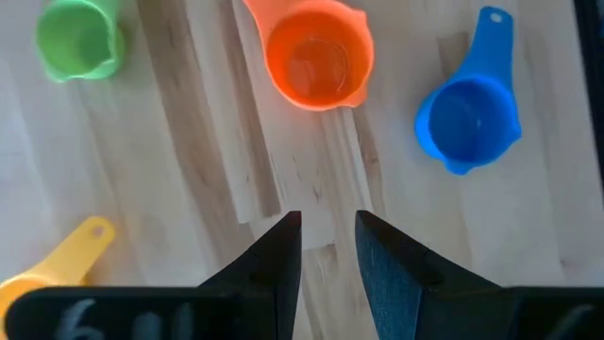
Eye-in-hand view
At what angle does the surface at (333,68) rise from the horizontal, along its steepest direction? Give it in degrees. About 1°.
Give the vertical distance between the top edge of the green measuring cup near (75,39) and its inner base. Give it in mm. About 29 mm.
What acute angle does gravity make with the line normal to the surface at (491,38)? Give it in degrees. About 14°.
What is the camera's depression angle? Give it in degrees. About 86°.
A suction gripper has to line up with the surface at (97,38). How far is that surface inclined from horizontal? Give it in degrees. About 27°.
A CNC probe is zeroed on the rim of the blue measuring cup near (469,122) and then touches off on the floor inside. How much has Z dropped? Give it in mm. About 39 mm.
